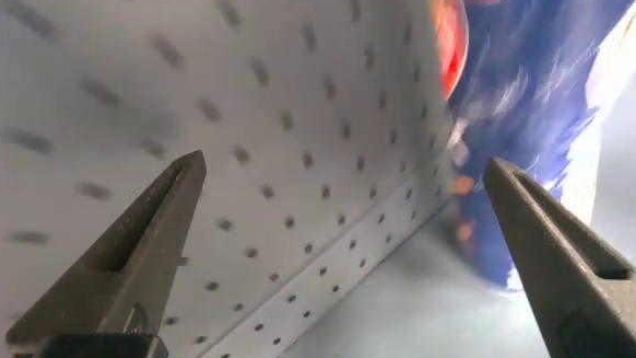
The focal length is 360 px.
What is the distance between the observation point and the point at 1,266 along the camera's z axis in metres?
0.124

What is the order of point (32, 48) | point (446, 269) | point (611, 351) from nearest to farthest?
point (611, 351) < point (32, 48) < point (446, 269)

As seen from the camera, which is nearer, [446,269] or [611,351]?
[611,351]

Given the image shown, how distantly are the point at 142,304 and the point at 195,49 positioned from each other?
8.9 centimetres

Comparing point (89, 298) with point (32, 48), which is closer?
point (89, 298)

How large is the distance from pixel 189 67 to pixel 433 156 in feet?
0.552

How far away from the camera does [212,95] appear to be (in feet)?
0.460

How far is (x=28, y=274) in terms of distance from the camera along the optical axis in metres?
0.130

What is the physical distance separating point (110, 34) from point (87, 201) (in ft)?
0.197

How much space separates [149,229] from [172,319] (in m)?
0.107

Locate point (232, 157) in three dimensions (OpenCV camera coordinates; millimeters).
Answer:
(-37, -9, 157)

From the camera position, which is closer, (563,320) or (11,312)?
(563,320)

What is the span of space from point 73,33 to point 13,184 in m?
0.053

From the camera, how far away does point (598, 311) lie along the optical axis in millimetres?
75

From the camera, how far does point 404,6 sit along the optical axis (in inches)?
6.80

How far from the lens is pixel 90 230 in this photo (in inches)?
5.35

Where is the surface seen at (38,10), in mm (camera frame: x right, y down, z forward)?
(-79, -48, 101)

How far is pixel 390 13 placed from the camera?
0.170 m

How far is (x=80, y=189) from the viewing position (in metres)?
0.128

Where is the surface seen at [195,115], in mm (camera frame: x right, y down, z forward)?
(-48, -24, 140)

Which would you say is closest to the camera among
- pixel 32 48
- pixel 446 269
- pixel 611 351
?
pixel 611 351

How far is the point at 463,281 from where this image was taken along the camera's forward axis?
233 millimetres

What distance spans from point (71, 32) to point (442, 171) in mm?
223
